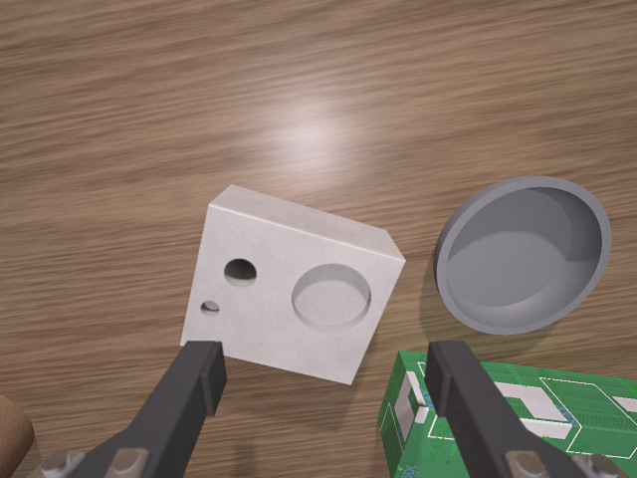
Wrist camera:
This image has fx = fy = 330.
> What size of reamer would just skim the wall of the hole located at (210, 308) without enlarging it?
~7 mm
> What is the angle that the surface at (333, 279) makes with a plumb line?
~90°
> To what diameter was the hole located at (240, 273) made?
~13 mm
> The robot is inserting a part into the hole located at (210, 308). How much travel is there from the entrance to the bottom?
~5 mm
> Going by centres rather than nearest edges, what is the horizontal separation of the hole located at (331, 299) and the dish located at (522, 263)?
~88 mm
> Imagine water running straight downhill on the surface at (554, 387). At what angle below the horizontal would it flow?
~90°
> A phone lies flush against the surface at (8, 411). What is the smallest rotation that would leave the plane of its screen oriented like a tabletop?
~83°
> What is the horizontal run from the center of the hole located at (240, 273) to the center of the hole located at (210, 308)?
~21 mm
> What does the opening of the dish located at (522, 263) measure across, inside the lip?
~70 mm
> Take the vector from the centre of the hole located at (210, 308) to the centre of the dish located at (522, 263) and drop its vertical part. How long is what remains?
~137 mm
